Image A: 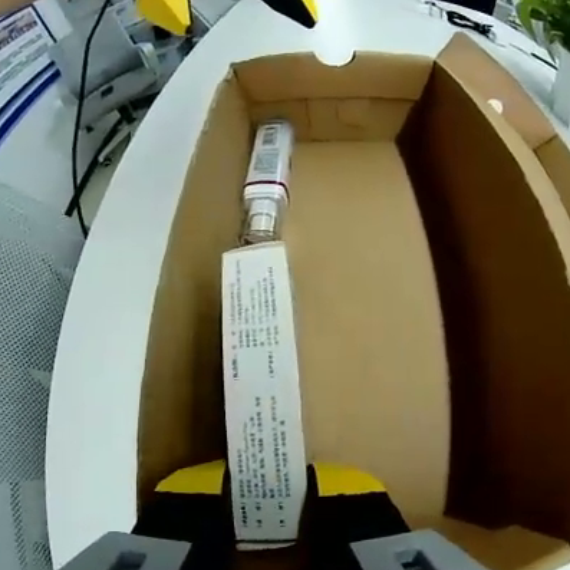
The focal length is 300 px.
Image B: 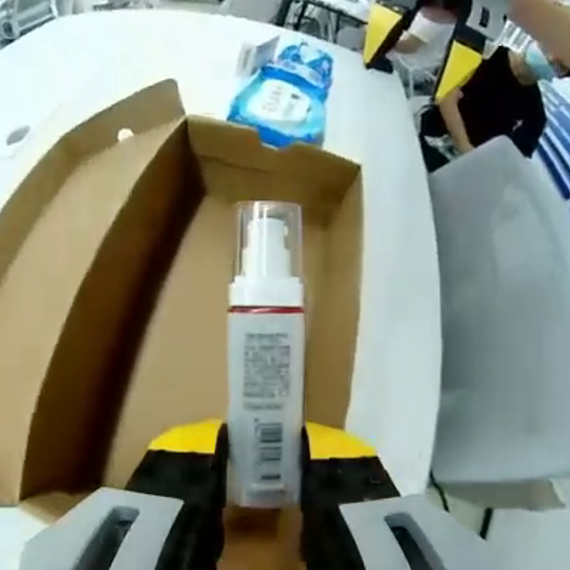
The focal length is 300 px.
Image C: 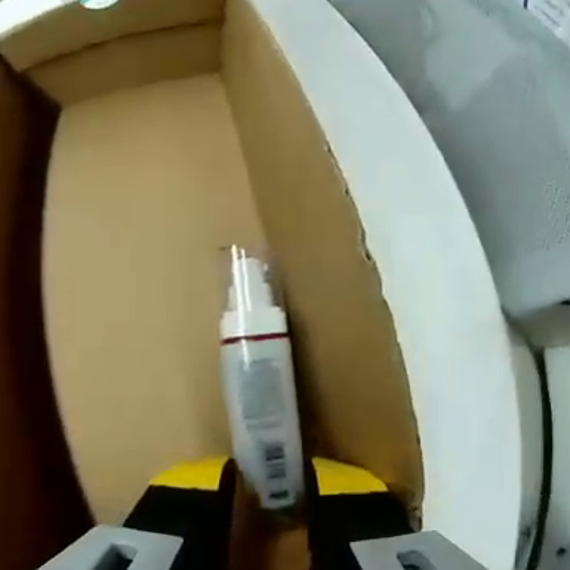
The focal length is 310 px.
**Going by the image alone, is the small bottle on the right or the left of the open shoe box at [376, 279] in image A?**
Left

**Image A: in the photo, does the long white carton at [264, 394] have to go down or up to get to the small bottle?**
Up

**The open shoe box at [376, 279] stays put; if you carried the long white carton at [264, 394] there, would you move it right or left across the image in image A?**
Right

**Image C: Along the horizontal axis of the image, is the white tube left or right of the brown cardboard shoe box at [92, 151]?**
Right

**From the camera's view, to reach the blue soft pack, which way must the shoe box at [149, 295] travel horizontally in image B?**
Right

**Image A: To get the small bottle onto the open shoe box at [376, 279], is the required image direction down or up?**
Down

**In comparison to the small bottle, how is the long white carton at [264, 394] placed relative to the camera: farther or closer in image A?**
Closer

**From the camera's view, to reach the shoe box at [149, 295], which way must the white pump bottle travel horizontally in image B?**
Left

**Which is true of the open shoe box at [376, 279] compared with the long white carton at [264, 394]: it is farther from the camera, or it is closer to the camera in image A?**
Farther

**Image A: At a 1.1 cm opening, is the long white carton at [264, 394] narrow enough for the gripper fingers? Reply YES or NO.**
NO

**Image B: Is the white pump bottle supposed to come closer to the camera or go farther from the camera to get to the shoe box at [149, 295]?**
Farther

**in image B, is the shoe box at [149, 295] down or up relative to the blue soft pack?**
Down

